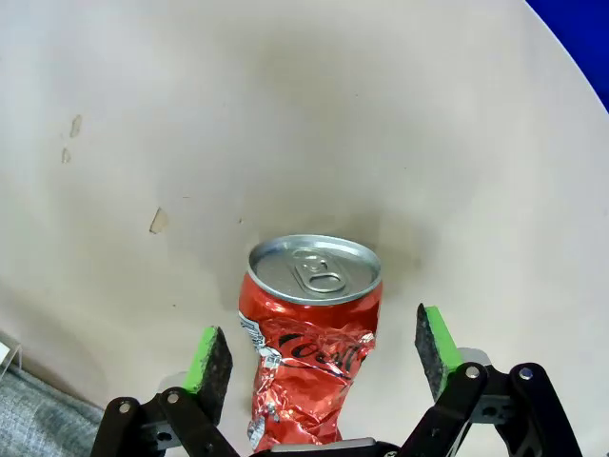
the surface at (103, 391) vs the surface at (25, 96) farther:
The surface at (103, 391)
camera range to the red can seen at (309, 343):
11.8 cm
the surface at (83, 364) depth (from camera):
16.5 cm
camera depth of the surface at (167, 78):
12.0 cm
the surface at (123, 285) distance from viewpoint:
15.0 cm
